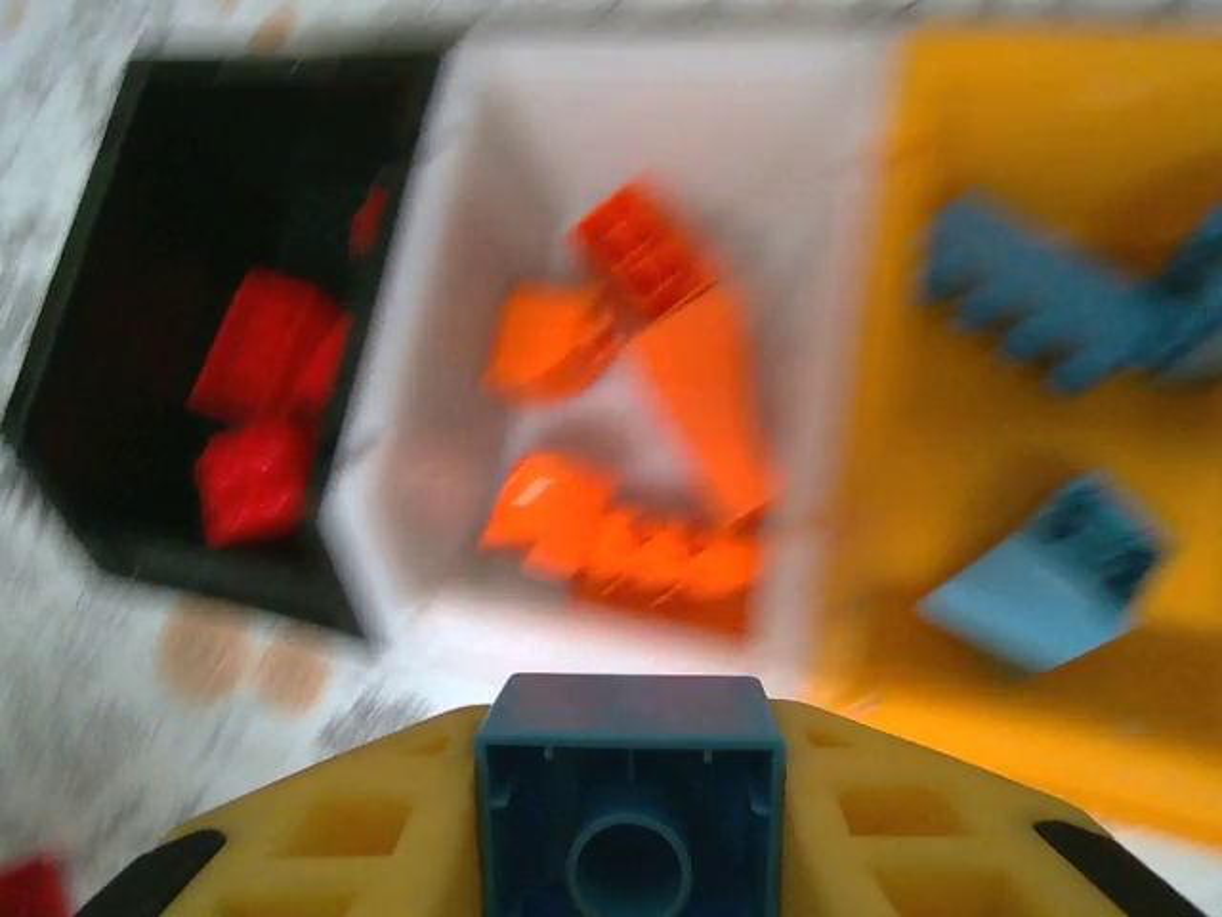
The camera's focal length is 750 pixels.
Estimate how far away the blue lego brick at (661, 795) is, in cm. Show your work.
Physical size ≈ 3.0 cm
Edge pixels: (480, 795), (781, 795)
Size in the image = 781 − 480 = 301 px
Distance from the camera = focal length × physical size ÷ size in the image = 750 × 3.0 ÷ 301 = 7.5 cm
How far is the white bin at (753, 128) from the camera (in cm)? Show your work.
Physical size ≈ 12.1 cm
Edge pixels: (377, 319), (846, 385)
Size in the image = √((846 − 377)² + (385 − 319)²) = 474 px
Distance from the camera = focal length × physical size ÷ size in the image = 750 × 12.1 ÷ 474 = 19.1 cm
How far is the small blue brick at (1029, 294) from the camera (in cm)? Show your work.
Physical size ≈ 6.7 cm
Edge pixels: (934, 235), (1141, 364)
Size in the image = √((1141 − 934)² + (364 − 235)²) = 244 px
Distance from the camera = focal length × physical size ÷ size in the image = 750 × 6.7 ÷ 244 = 20.6 cm
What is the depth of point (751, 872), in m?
0.075
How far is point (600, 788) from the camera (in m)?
0.076
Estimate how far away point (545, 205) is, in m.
0.258
